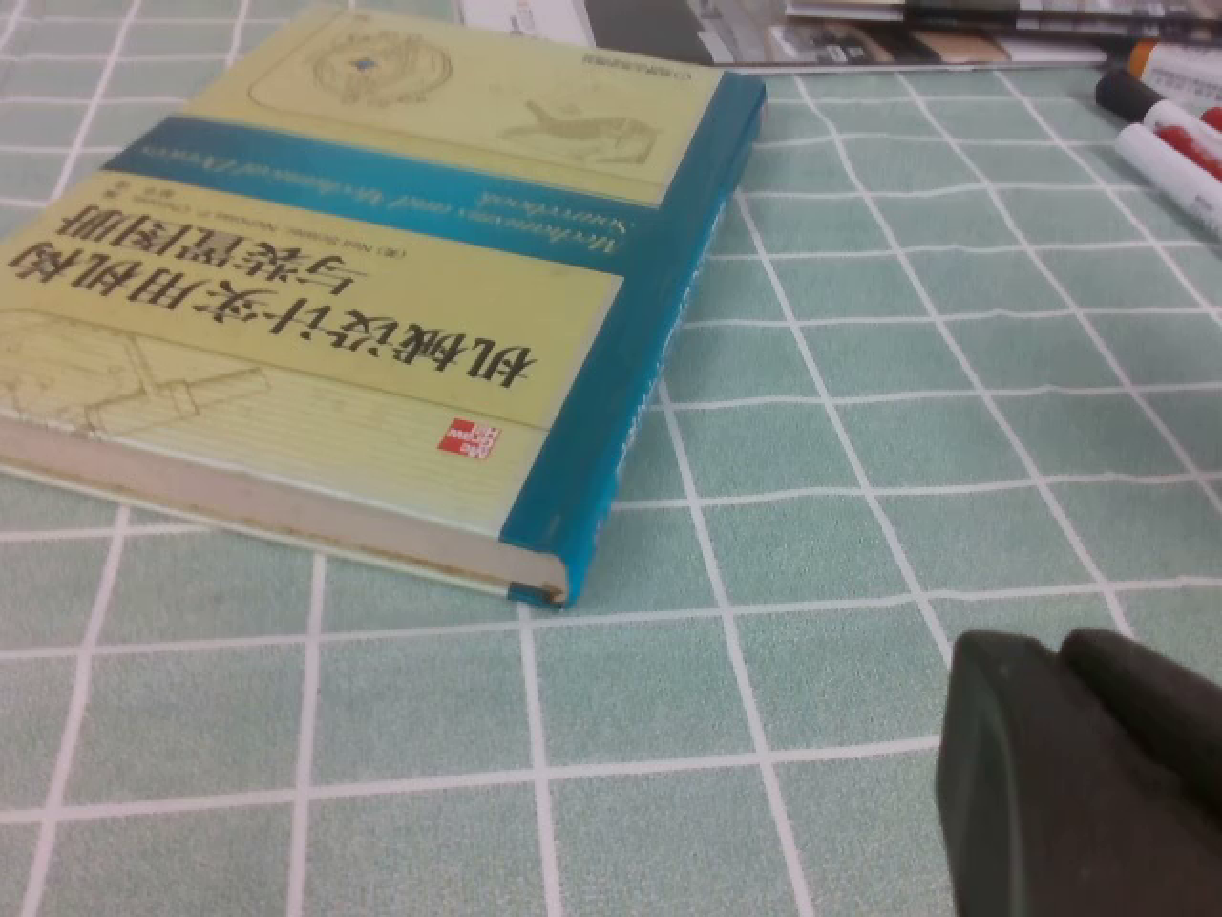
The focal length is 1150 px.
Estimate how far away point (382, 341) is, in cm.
31.8
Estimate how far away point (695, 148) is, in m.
0.412
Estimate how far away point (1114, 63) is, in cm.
52.9
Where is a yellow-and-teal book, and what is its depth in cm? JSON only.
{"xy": [358, 314], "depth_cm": 32.6}
